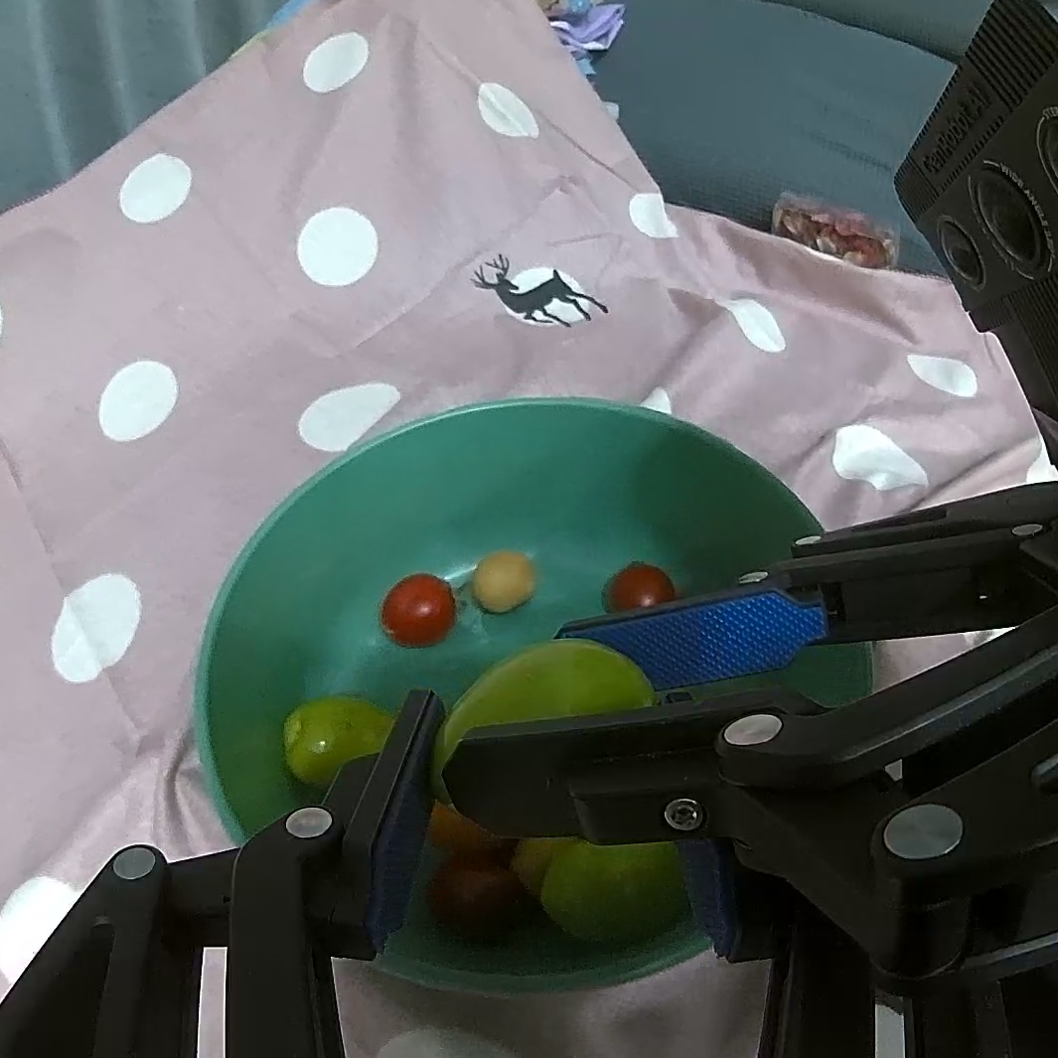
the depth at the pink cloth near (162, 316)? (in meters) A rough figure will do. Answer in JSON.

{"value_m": 0.38}

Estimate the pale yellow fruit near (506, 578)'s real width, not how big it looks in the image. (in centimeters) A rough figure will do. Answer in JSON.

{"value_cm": 3}

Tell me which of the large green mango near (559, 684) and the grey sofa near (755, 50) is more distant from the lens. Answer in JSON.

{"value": "grey sofa"}

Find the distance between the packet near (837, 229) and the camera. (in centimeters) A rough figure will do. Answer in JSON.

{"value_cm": 45}

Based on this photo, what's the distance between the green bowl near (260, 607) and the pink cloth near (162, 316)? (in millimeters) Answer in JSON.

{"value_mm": 343}

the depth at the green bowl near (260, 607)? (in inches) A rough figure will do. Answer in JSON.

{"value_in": 8}

